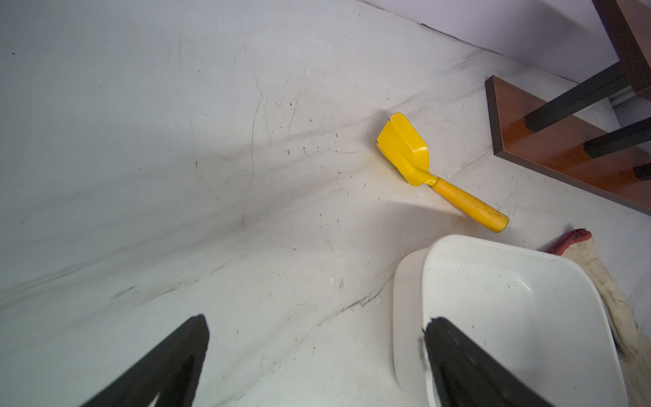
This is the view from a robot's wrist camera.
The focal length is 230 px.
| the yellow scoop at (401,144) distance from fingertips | 10 inches. |
